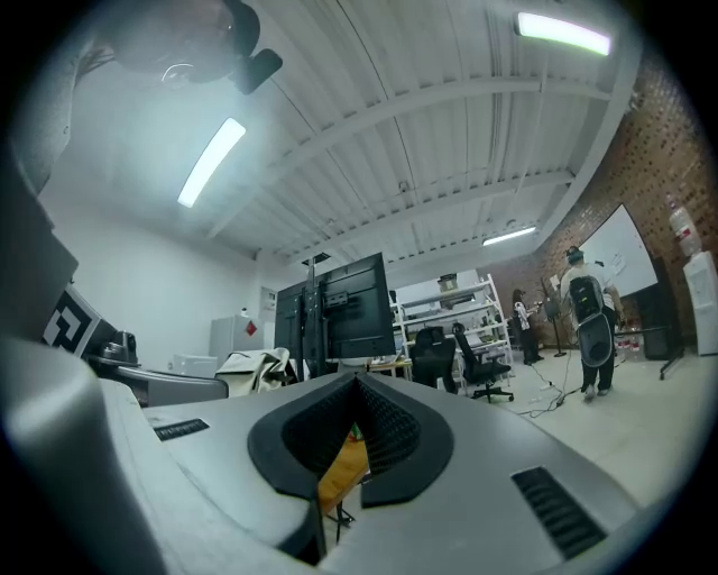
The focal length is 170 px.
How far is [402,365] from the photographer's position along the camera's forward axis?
7.774 feet

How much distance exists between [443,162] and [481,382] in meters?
2.945

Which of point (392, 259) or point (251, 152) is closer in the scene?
point (251, 152)

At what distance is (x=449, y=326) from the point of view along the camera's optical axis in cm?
361.8

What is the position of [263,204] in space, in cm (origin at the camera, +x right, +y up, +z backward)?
(-134.3, 115.1, -206.3)

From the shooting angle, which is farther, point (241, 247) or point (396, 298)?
point (396, 298)

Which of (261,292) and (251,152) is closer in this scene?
(251,152)

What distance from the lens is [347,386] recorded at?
3.89 inches

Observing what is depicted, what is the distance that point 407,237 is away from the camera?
10.683ft

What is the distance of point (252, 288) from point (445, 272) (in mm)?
4173

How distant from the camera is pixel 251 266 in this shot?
2.803 meters

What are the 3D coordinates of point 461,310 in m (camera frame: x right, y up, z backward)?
(2.138, -0.492, -3.186)

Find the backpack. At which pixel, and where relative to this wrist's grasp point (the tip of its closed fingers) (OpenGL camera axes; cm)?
(257, 367), offset (-40.0, -27.3, -47.9)

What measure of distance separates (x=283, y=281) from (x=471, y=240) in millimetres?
4279

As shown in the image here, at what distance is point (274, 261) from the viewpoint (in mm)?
3137

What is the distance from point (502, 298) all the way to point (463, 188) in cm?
269.5

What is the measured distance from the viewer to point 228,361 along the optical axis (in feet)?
2.112

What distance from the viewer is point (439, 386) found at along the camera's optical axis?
4.835 ft
